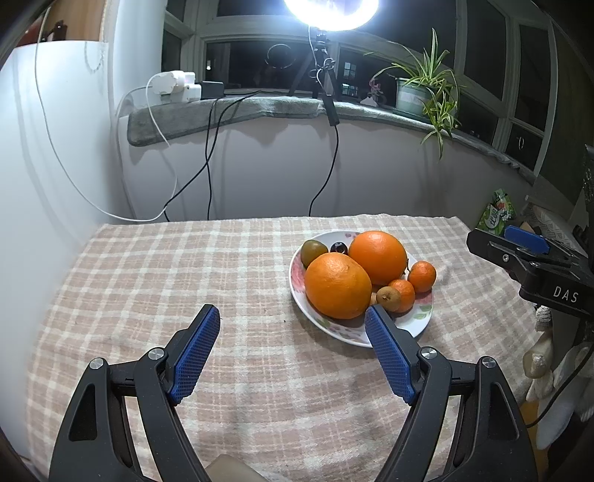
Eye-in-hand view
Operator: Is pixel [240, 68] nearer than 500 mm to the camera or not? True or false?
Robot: false
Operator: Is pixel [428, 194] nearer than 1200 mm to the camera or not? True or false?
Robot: true
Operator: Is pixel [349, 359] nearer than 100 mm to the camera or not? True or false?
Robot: false
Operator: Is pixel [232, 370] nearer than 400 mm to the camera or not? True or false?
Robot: true
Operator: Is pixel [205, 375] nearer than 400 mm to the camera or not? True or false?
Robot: true
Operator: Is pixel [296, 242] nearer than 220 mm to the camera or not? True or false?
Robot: false
